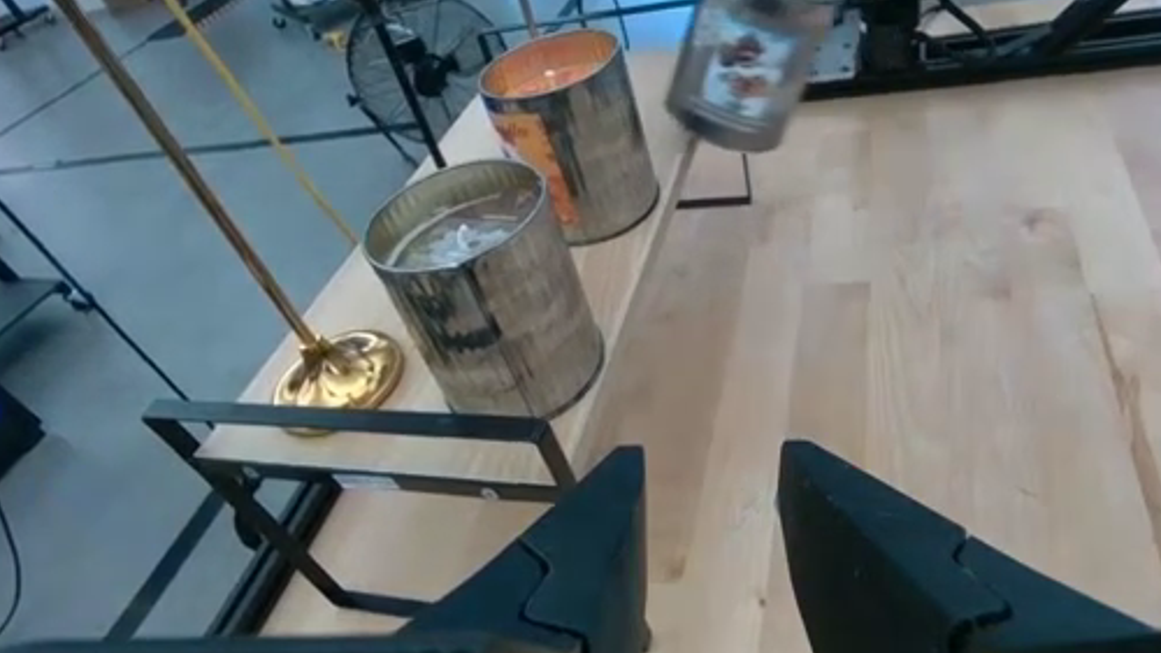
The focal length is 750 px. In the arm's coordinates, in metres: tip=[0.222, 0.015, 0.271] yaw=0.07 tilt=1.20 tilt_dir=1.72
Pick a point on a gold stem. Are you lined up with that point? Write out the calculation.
Gold stem: at (307, 340)
Spot straight below the gripper: below the picture
Error right in the picture ≈ -0.198 m
Error up in the picture ≈ 0.201 m
Picture right, in the arm's axes = (cos(yaw), sin(yaw)) = (cos(0.07), sin(0.07)) = (0.998, 0.070)
Picture up, in the arm's axes = (-sin(yaw), cos(yaw)) = (-0.070, 0.998)
Move = error right × picture right + error up × picture up = -0.198 × (0.998, 0.070) + 0.201 × (-0.070, 0.998) = (-0.212, 0.187) m
Goal = tip + move = (0.222, 0.015) + (-0.212, 0.187) = (0.010, 0.202) m
Distance to move = √((-0.212)² + 0.187²) = 0.283 m
Lined up (within 0.02 m)? 0.283 ≥ 0.02, so no
